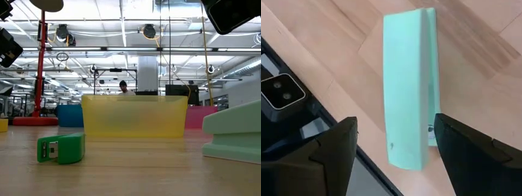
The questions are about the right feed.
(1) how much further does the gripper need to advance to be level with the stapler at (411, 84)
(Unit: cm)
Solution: About 2.8 cm, forward only.
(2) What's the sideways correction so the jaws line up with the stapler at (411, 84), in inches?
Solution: About 0.5 in to the right.
